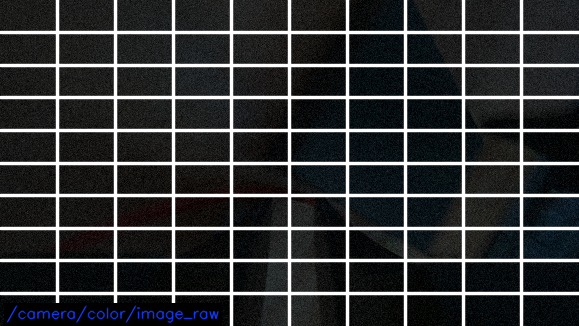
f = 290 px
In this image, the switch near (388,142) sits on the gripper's right.
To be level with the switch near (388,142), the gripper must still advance 3.0 centimetres.
